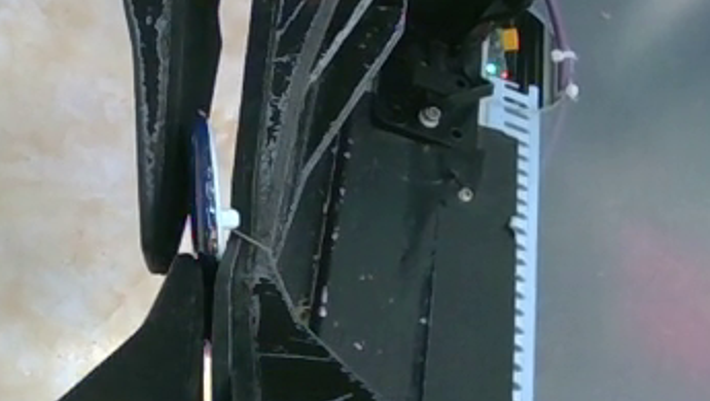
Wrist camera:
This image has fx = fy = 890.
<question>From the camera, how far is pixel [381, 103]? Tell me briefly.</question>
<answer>55.2 centimeters.</answer>
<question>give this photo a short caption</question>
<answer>a close-up of black gripper parts with a thin blue and white object between them.</answer>
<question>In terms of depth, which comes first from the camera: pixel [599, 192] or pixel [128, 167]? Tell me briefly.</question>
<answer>Looks like pixel [128, 167].</answer>
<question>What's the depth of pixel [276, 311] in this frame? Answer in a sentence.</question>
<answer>It's about 11.6 centimeters away.</answer>
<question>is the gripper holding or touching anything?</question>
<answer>a thin blue and white object</answer>
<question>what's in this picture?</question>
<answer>it shows scuffed black gripper parts, a thin blue and white item seen edge-on, a pale toothed strip and small green and red lights, with a cream surface on the left and grey on the right.</answer>
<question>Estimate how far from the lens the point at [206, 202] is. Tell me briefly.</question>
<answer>Roughly 15.0 centimeters.</answer>
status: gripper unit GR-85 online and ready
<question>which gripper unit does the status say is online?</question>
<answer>the status says unit GR-85 is online.</answer>
